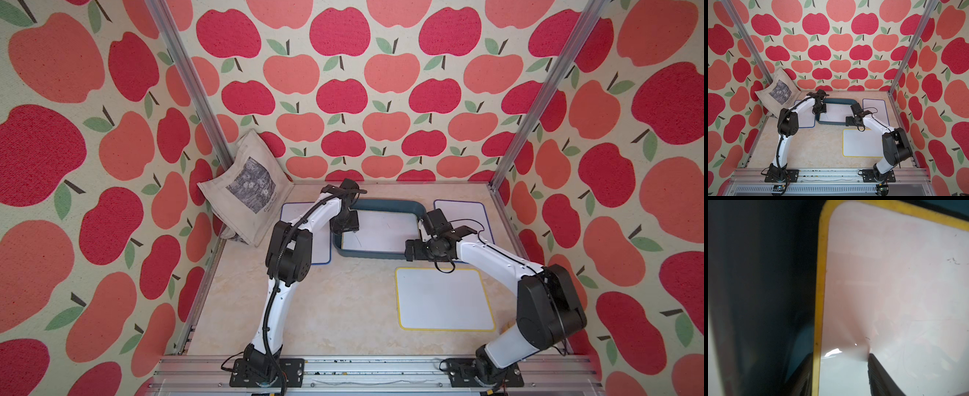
**For alignment with the yellow-rimmed whiteboard near (x=906, y=284), is a rightward move of the end effector required? (Y/N)**
Y

**Compute the distance along the gripper's forward axis from the finger tips to the yellow-rimmed whiteboard near (x=906, y=284).**
1.8 centimetres

**From the end effector's own viewpoint, up or down to point at the yellow-rimmed whiteboard near (x=906, y=284)?**
up

